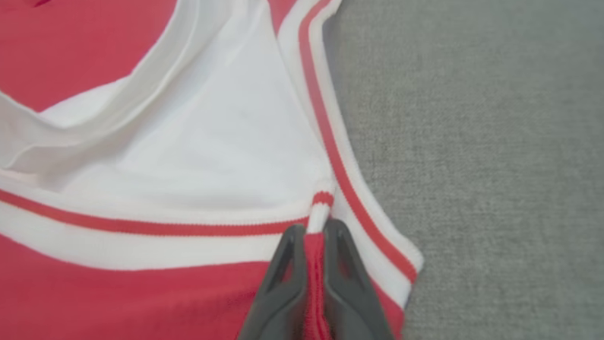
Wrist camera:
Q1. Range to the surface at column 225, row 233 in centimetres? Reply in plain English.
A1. Along the camera's viewing axis, the surface at column 225, row 233 is 11.0 cm out.

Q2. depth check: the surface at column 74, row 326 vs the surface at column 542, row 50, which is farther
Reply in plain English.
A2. Checking the surface at column 74, row 326 against the surface at column 542, row 50, the farther from the camera turns out to be the surface at column 542, row 50.

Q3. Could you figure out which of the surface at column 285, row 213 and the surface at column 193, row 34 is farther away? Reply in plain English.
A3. Between the surface at column 285, row 213 and the surface at column 193, row 34, the object deeper in the scene is the surface at column 193, row 34.

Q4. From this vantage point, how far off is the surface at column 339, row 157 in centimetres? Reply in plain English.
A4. In this image, the depth of the surface at column 339, row 157 is roughly 11.6 cm.

